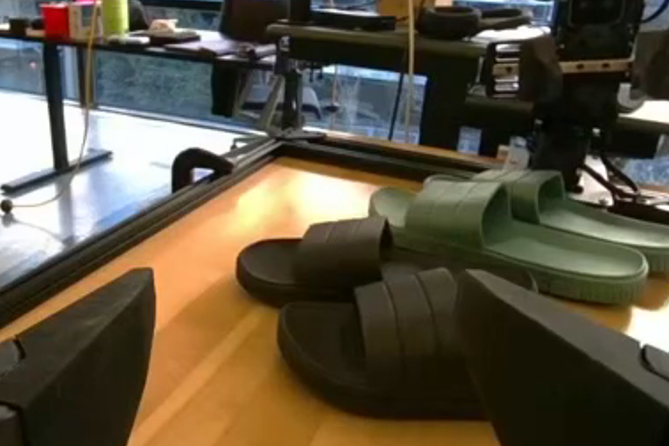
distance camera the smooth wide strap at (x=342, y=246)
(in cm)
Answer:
45.0 cm
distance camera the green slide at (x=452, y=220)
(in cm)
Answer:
53.7 cm
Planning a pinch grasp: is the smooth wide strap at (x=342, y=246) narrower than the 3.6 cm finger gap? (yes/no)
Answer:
no
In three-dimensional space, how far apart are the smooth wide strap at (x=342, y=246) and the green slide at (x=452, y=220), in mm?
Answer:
146 mm
